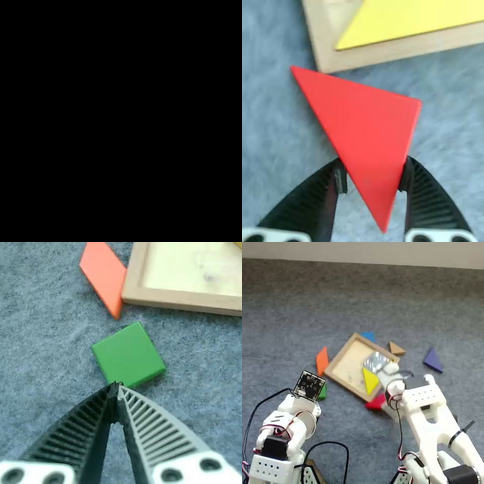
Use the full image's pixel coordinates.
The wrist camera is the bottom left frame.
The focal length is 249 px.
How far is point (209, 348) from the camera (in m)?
0.15
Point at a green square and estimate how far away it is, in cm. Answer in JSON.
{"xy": [129, 355], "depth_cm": 15.1}
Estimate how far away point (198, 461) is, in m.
0.07
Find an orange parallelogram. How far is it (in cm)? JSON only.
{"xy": [103, 271], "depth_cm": 17.1}
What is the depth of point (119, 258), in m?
0.18
